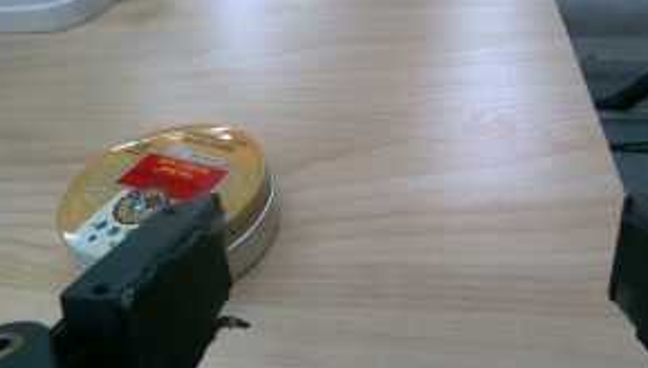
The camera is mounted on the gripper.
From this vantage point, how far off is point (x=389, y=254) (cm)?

16 centimetres

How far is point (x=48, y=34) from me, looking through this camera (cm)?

38 centimetres

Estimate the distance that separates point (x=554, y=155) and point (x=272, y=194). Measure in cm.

11 centimetres

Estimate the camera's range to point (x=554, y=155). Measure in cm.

18 centimetres

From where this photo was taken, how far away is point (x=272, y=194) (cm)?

17 centimetres

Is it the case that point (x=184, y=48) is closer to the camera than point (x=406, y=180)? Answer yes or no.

no

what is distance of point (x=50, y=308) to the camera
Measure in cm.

17 centimetres

